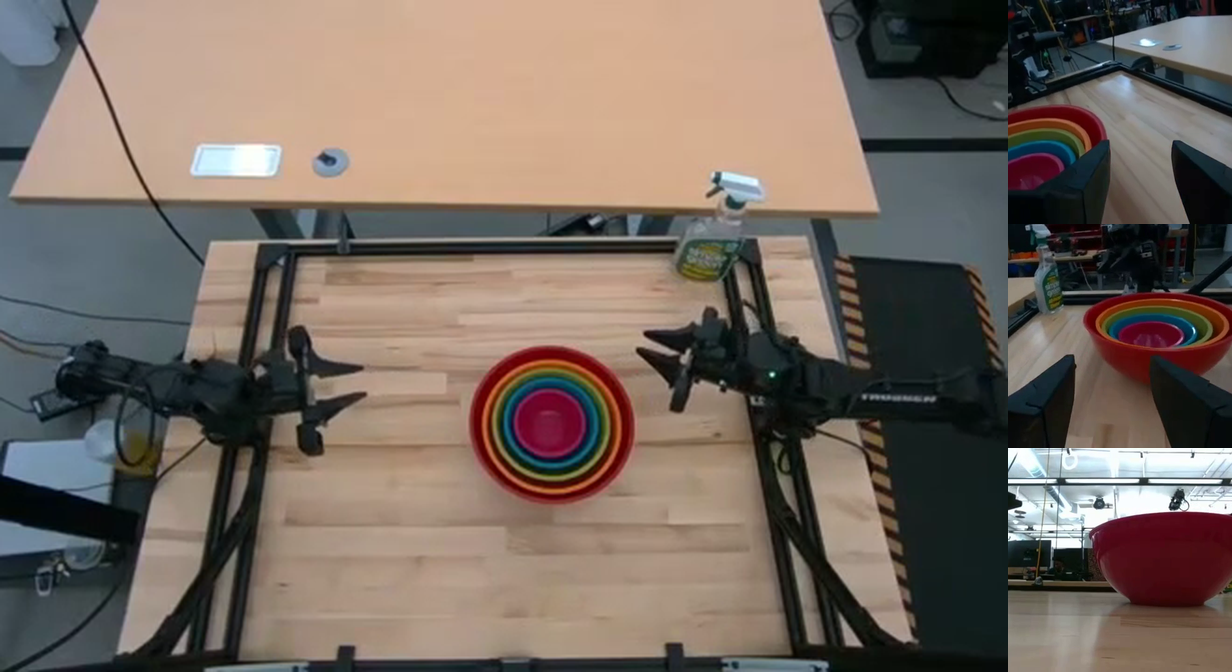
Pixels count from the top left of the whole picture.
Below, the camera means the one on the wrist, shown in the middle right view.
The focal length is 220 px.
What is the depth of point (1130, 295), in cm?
49.7
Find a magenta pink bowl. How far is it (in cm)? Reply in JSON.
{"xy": [1151, 333], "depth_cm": 44.0}
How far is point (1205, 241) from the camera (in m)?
5.090
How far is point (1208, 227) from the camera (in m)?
4.989
